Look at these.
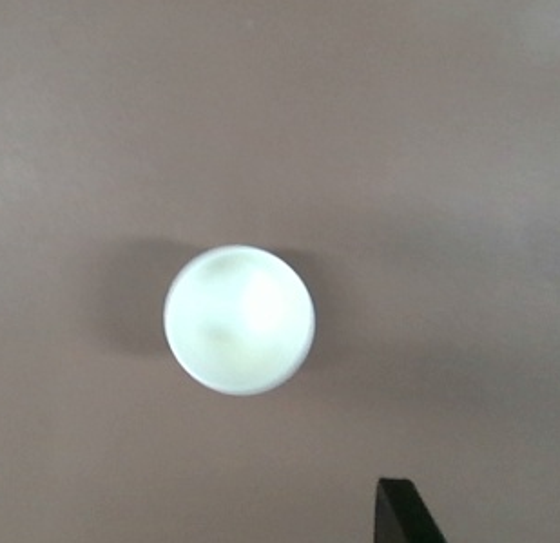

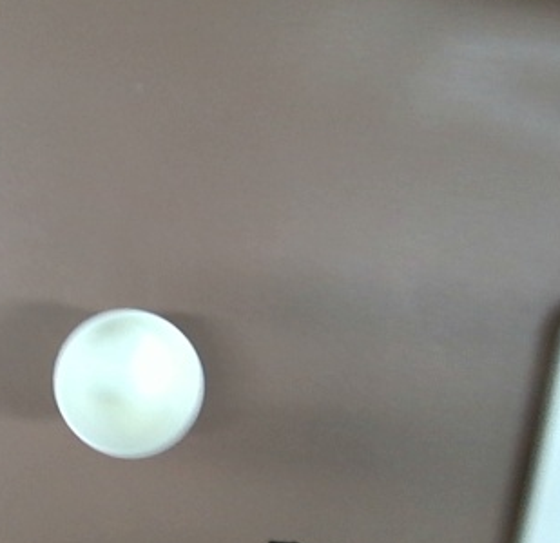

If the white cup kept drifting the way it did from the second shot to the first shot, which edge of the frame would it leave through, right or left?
right
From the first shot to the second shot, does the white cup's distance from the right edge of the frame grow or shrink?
grow
